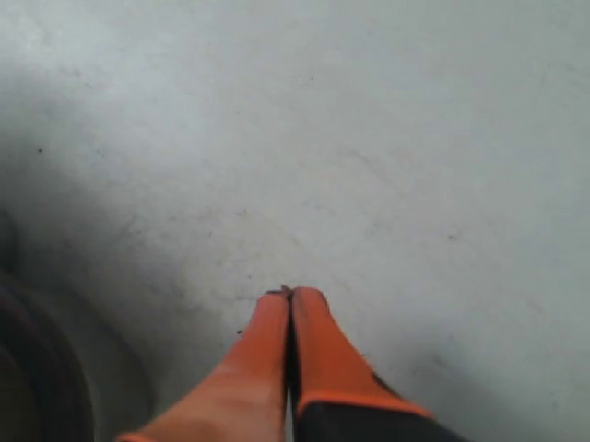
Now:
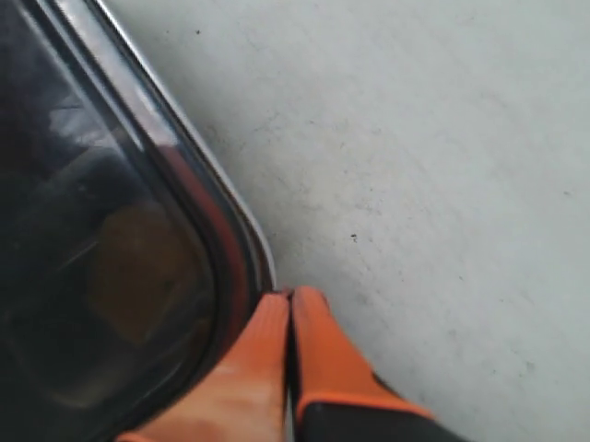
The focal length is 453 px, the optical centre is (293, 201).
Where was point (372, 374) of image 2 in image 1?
on the gripper
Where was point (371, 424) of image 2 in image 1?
on the gripper
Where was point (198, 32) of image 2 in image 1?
[41, 150]
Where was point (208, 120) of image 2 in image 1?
[64, 239]
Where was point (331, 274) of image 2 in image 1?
hidden
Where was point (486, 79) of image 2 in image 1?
[340, 137]
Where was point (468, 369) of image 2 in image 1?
out of view
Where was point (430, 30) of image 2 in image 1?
[273, 100]
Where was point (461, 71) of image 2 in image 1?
[313, 133]
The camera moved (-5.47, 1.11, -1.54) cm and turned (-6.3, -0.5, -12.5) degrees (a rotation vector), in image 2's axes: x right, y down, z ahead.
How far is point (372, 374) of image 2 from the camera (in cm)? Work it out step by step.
Same point in image 1: it moves with the camera, so can't triangulate
Depth ≈ 7.8 cm
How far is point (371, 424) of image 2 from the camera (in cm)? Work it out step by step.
Same point in image 1: it moves with the camera, so can't triangulate
Depth ≈ 6.3 cm
